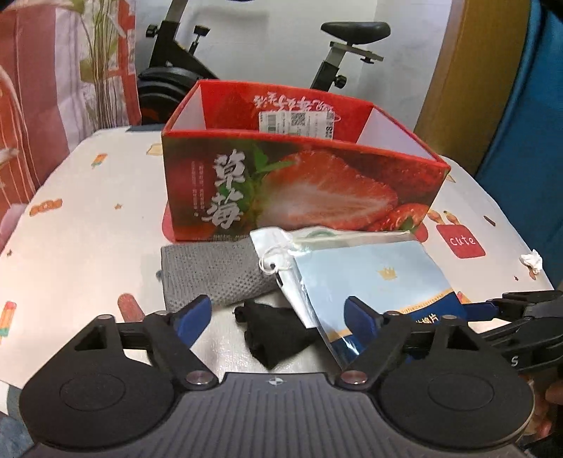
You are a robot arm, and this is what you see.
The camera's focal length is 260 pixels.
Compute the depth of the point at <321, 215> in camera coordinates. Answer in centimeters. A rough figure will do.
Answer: ~28 centimeters
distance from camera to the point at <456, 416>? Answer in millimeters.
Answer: ~38 millimeters
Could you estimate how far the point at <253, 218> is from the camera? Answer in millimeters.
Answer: ~271 millimeters
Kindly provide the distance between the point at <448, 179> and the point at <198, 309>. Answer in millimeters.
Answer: ~653 millimeters
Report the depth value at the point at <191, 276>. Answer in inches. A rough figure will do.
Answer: ~9 inches
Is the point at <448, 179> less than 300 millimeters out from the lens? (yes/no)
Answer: no
